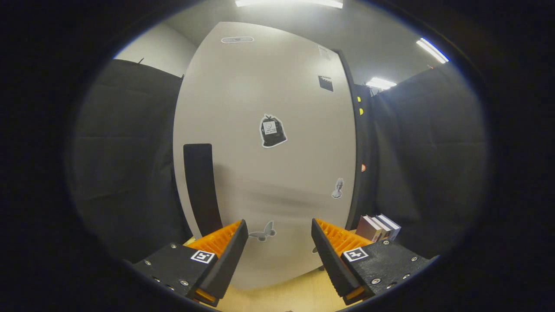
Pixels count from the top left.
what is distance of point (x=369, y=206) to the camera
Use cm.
Roughly 99.7 centimeters
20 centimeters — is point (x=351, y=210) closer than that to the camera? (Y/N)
N
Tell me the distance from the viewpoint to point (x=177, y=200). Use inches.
Roughly 29.5 inches
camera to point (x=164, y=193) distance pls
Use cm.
Roughly 67.8 centimeters
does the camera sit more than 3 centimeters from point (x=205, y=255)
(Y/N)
Y
